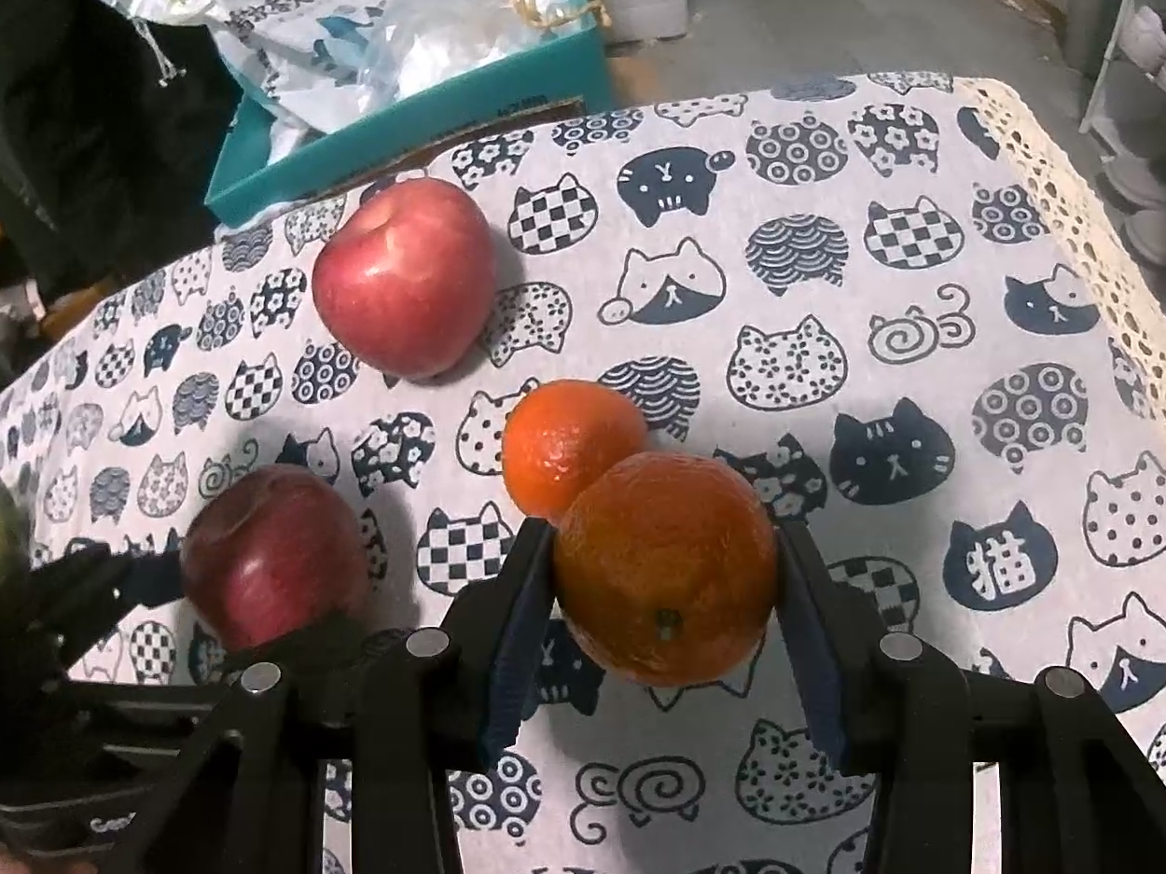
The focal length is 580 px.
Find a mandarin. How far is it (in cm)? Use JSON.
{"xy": [567, 448], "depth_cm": 15.6}
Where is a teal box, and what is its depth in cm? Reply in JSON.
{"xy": [425, 107], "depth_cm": 35.1}
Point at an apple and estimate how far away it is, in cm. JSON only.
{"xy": [404, 277], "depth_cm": 17.0}
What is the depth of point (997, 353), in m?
0.17
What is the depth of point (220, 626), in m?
0.12
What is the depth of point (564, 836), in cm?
13.5
